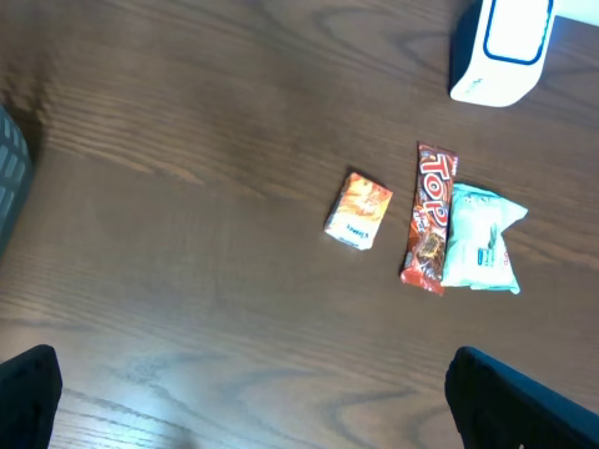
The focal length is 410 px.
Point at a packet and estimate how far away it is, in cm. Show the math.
Position in the image: (478, 268)
Edges: (480, 288), (491, 192)
Span in the image = √((491 − 480)² + (288 − 192)²) = 97 px
True span ≈ 11.3 cm
Depth = focal length × true span / span in the image = 410 × 11.3 / 97 = 47.8 cm
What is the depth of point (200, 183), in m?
0.47
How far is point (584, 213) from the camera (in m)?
0.52
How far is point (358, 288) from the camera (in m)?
0.47
